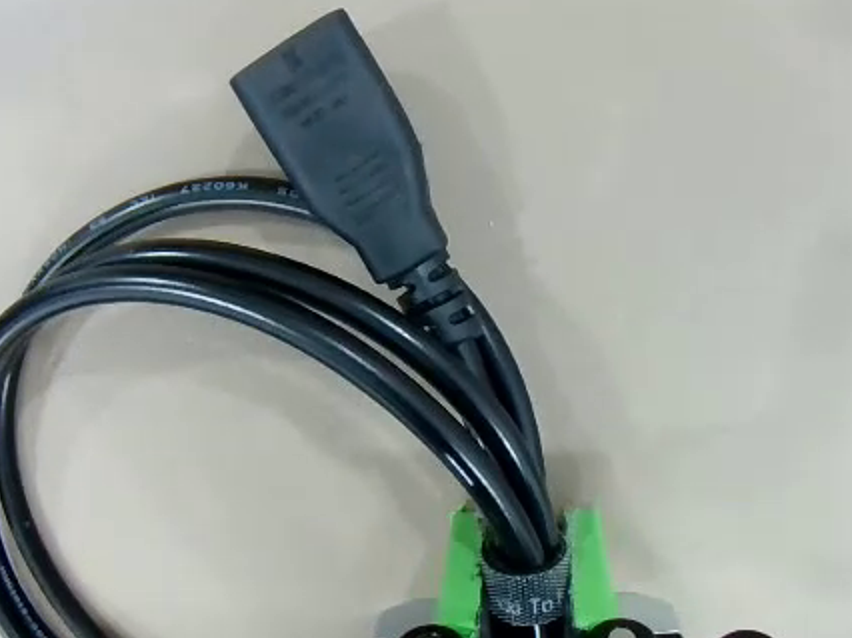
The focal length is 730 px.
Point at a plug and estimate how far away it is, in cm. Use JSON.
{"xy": [319, 99], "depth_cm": 11.0}
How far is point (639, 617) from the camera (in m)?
0.12
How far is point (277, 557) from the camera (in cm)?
15.7
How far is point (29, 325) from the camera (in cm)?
11.7
